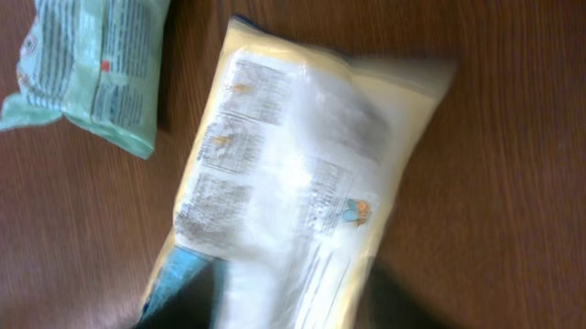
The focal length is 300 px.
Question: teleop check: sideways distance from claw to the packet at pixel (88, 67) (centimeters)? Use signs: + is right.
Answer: -11.1

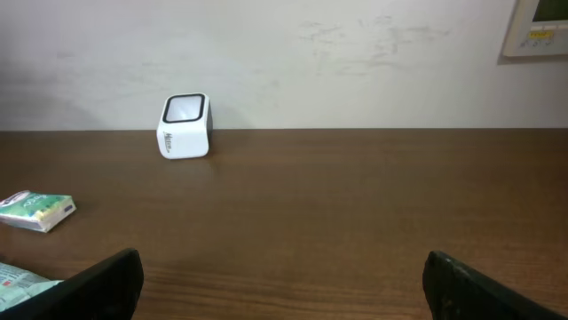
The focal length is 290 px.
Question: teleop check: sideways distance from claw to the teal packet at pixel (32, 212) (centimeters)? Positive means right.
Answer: -31.9

